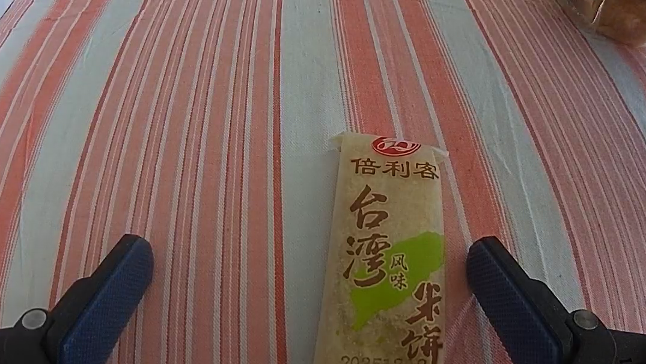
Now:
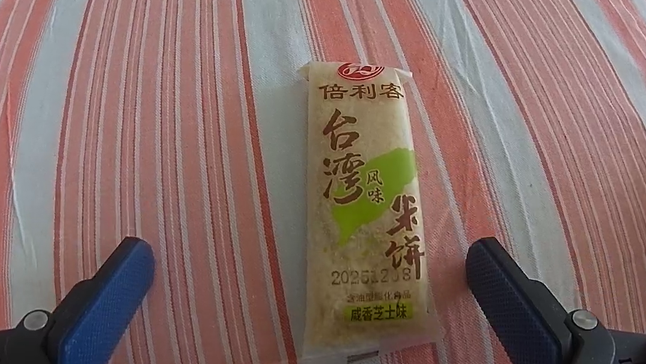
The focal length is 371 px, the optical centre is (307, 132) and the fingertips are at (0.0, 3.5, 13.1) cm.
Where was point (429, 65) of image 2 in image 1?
[466, 145]
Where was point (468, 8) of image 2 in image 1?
[509, 85]
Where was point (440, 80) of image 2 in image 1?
[476, 161]
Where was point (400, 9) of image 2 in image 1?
[441, 84]
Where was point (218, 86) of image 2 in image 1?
[246, 145]
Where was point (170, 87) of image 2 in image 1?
[196, 139]
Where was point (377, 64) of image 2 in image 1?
[413, 141]
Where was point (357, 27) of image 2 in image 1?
[396, 100]
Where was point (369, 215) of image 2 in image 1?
[389, 301]
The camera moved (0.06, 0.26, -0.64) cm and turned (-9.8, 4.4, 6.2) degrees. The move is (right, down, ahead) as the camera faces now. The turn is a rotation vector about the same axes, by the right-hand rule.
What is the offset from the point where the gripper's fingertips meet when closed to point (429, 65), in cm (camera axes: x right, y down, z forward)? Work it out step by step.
Same point in image 1: (466, 145)
Lens distortion: small
Without the rotation = (466, 145) rotated by (9.8, -4.4, -6.2) degrees = (432, 66)
Disparity in x = 432 - 429 = 3 px, too small to triangulate
Depth: about 14.5 cm
Right of the camera: about 5.0 cm
Down from the camera: about -2.8 cm
From the fingertips = (right, down, depth) - fingertips = (5.0, -2.8, 14.5) - (0.0, 3.5, 13.1) = (5.0, -6.3, 1.4) cm
Between the fingers? no
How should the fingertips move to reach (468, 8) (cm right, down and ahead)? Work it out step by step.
Same point in image 1: (509, 85)
Lens distortion: too large to triangulate
Depth: about 16.1 cm
Right of the camera: about 7.8 cm
Down from the camera: about -6.1 cm
From the fingertips = (right, down, depth) - fingertips = (7.8, -6.1, 16.1) - (0.0, 3.5, 13.1) = (7.8, -9.6, 3.0) cm
Between the fingers? no
